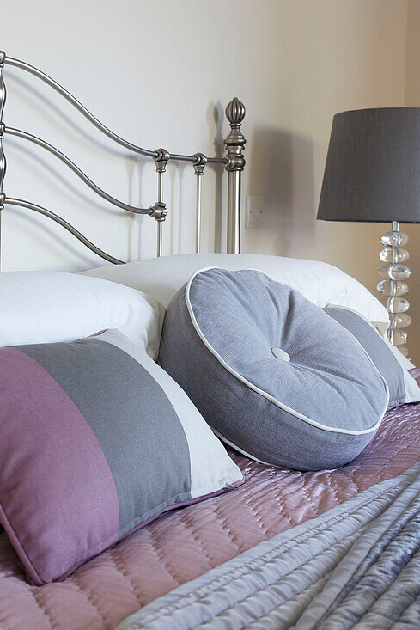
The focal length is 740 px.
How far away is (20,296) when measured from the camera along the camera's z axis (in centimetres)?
112

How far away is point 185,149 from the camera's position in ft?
6.79

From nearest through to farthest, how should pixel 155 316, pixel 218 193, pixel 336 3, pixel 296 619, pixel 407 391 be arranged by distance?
pixel 296 619 → pixel 155 316 → pixel 407 391 → pixel 218 193 → pixel 336 3

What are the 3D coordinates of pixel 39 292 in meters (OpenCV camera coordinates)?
(-0.27, -0.04, 1.16)

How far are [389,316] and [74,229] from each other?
42.0 inches

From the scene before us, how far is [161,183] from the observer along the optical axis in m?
1.92

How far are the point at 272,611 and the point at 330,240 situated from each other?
235cm

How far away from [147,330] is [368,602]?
2.48ft

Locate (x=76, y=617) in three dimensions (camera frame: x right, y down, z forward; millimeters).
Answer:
(-126, 282, 705)

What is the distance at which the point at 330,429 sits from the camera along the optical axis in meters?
1.17

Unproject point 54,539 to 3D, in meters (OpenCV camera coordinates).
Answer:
(-0.17, 0.24, 0.80)

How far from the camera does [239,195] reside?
220cm

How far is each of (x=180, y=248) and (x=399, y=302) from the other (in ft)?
2.79

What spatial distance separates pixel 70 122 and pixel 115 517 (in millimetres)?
1090

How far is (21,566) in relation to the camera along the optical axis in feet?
2.73

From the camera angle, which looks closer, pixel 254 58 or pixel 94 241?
pixel 94 241

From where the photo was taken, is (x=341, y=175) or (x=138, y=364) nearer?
(x=138, y=364)

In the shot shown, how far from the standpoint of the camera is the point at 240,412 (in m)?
1.16

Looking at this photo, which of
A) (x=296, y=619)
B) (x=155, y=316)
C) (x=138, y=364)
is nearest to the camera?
(x=296, y=619)

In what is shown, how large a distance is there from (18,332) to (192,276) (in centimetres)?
36

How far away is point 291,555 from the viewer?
2.58 ft

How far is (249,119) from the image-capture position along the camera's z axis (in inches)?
92.2
